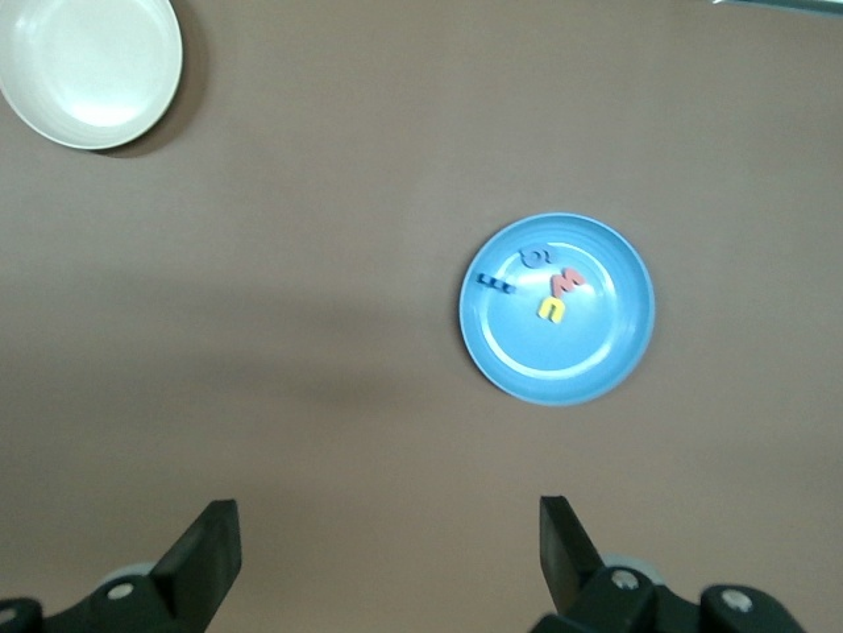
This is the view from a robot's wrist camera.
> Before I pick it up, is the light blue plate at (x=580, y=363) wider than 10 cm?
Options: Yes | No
Yes
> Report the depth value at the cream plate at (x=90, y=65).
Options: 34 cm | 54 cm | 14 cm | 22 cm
54 cm
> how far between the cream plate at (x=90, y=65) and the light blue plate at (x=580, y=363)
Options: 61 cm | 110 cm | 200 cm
61 cm
